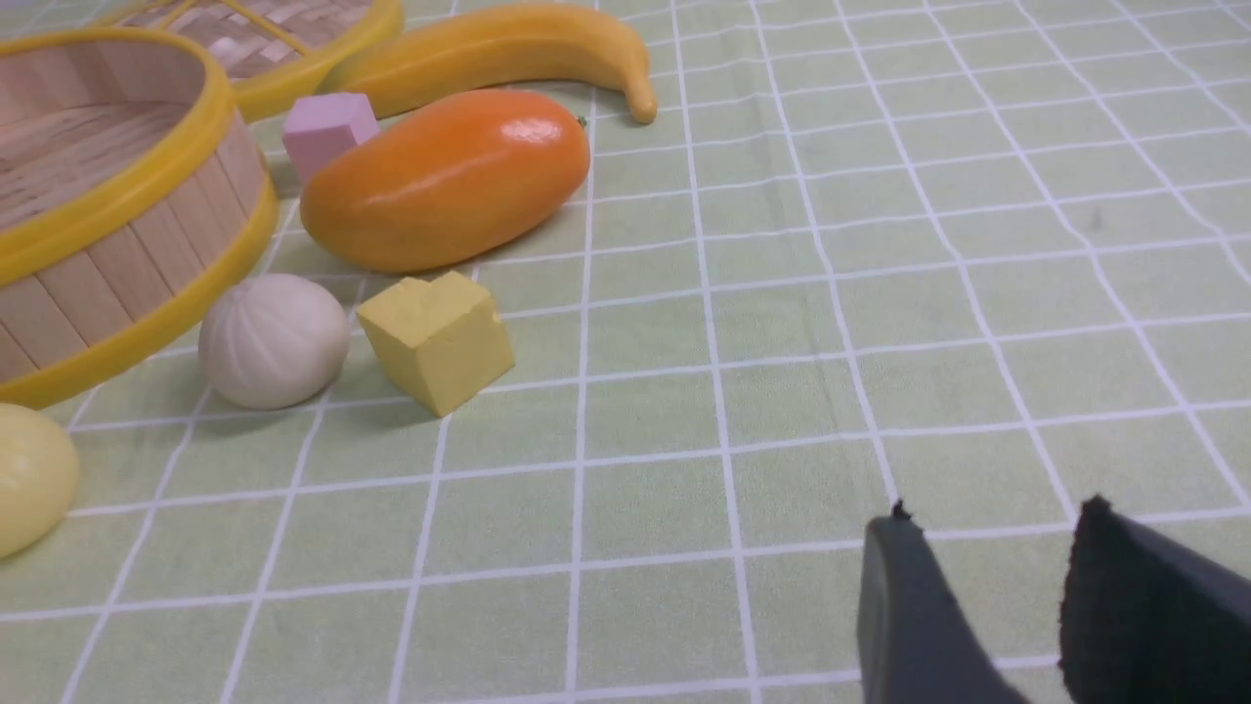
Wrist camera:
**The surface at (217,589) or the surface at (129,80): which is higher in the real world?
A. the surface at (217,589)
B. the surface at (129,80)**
B

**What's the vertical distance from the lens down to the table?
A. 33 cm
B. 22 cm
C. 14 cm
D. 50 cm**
B

